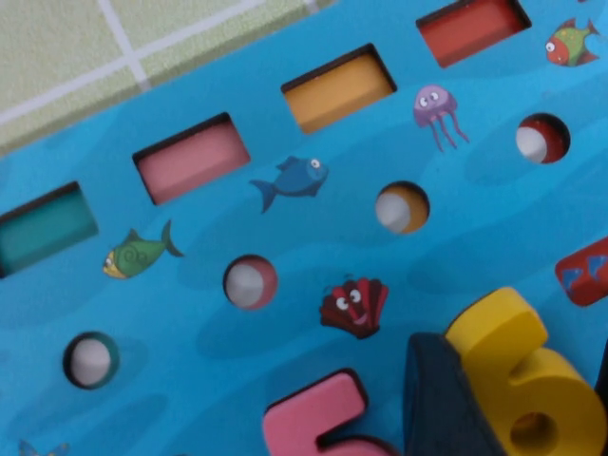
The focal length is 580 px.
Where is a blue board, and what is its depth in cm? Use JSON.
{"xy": [205, 363], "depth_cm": 12.5}
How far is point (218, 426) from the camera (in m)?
0.123
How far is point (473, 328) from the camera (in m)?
0.117
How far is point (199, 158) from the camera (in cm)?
13.8
